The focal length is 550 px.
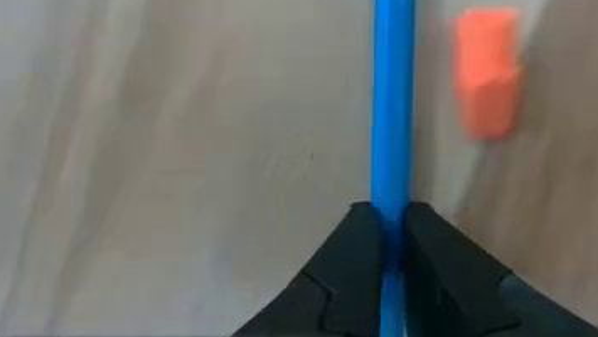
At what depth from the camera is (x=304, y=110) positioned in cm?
10.8

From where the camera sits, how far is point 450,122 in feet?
0.354

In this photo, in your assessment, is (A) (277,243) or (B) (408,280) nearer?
(B) (408,280)

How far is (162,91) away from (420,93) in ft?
0.166

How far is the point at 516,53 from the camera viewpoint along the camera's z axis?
10.5cm

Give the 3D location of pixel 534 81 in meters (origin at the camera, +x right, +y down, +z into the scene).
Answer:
(0.048, -0.017, 0.106)

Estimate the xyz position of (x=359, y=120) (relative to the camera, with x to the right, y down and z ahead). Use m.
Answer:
(0.012, -0.010, 0.108)

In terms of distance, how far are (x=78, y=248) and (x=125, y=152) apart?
0.022 m

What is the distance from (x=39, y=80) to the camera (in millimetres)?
108

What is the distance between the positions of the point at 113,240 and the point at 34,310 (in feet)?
0.075

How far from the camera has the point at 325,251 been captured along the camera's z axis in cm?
8.2

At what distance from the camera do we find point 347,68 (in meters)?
0.106

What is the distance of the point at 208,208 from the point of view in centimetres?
11.3

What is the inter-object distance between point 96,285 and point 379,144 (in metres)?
0.065

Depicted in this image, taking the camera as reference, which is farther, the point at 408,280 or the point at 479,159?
the point at 479,159

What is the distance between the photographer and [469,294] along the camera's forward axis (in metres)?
0.068

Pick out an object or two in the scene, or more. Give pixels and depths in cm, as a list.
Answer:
- blue pencil (389,31): 9.9 cm
